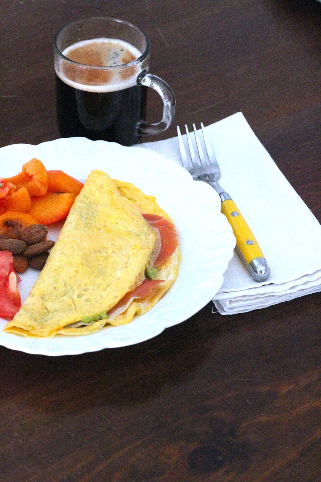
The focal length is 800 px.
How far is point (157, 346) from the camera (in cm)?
63.6
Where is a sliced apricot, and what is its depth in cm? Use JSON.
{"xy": [51, 207], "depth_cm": 72.8}
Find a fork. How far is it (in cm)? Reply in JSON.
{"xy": [228, 205], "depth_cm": 73.1}
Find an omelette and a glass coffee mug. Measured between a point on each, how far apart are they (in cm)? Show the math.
Omelette: pixel (99, 264), depth ≈ 68.3 cm
Glass coffee mug: pixel (106, 81), depth ≈ 73.7 cm
Gap across the image ≈ 16.6 cm
Depth gap = 73.7 - 68.3 = 5.4 cm
Distance = √(gap across the image² + depth gap²) = √(16.6² + 5.4²) = 17.5 cm
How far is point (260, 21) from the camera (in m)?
0.99
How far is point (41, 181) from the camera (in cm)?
71.8
